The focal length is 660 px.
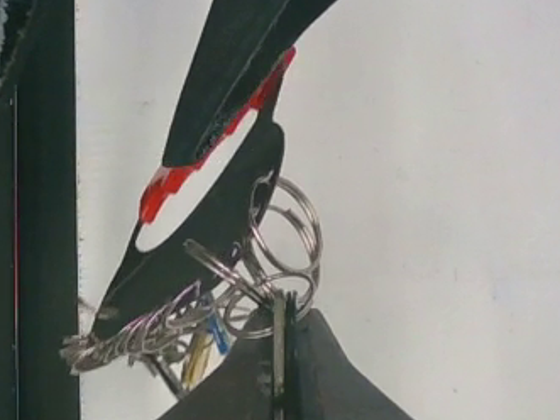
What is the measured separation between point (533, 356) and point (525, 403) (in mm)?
36

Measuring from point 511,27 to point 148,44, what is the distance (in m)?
0.297

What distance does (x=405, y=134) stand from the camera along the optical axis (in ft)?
1.629

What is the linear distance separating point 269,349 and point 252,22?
0.066 metres

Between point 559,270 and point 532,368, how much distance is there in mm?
82

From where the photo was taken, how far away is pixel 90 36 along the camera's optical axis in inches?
17.46

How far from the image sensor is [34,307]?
15.76 inches

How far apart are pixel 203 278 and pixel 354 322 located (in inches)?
12.24

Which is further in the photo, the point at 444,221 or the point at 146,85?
the point at 444,221

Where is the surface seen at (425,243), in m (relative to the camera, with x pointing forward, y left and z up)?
(0.483, -0.107, -0.025)

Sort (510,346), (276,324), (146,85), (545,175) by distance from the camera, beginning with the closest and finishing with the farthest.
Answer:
(276,324)
(146,85)
(510,346)
(545,175)

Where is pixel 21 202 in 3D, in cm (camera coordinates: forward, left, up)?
(41.1, 16.0, 0.4)

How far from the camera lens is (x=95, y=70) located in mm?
439

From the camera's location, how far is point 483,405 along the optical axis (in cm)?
47.1

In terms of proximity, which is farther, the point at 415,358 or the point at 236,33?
the point at 415,358

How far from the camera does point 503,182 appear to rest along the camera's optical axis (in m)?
0.514

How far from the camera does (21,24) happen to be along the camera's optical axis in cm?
12.3

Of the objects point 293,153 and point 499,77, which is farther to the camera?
point 499,77

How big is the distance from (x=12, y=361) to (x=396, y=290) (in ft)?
0.844

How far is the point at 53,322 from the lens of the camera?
0.402m

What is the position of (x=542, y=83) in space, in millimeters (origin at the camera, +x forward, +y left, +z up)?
(544, -216, 103)

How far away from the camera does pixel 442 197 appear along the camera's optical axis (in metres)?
0.495

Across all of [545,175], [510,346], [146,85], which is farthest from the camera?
[545,175]
